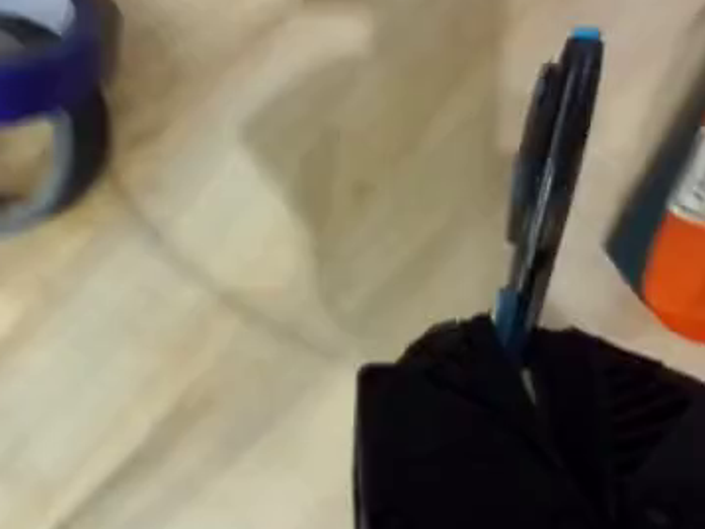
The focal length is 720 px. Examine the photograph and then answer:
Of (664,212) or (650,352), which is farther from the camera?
(650,352)

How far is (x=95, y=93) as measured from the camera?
324 mm

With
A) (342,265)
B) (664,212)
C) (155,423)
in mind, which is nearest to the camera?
(664,212)

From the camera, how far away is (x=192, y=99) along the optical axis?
33.9cm

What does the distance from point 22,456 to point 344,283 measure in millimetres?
203

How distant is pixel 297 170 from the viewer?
347 millimetres

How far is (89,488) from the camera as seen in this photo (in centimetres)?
39.2

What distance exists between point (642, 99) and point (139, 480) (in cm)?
32.3

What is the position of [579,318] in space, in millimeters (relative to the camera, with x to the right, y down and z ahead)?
(114, 28, 364)

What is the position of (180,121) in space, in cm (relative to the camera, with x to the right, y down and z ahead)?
(-8.2, -6.8, 34.2)

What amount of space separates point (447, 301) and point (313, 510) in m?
0.140

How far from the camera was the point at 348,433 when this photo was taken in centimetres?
38.1

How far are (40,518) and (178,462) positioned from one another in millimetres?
88

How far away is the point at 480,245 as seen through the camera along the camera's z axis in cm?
35.5

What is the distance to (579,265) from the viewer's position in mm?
357

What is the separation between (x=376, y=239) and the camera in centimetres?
35.5

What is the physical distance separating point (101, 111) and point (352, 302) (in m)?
0.150

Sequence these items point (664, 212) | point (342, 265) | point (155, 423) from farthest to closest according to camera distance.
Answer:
point (155, 423), point (342, 265), point (664, 212)

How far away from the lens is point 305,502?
1.291ft

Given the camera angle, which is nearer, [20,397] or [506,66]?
[506,66]

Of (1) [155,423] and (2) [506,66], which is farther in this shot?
(1) [155,423]

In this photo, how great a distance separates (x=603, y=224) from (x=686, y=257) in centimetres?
5.2

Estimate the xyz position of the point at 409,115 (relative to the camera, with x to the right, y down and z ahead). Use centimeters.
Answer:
(2.7, -7.0, 34.0)
